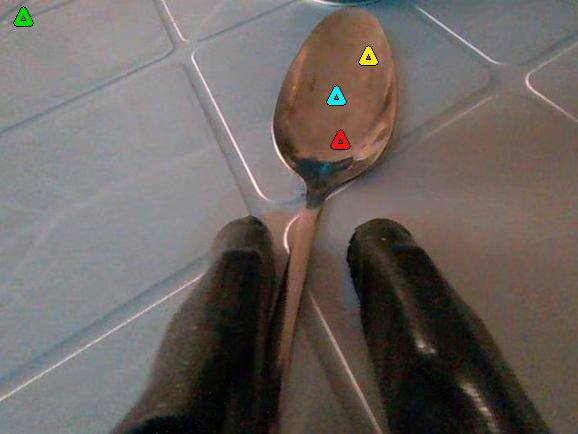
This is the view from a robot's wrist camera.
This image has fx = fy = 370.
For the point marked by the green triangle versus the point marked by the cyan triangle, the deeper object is the point marked by the green triangle.
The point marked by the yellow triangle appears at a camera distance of 5.3 in.
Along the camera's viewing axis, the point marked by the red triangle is 4.9 in out.
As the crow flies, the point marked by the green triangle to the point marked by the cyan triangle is 7.2 in.
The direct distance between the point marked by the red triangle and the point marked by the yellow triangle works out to 1.4 in.
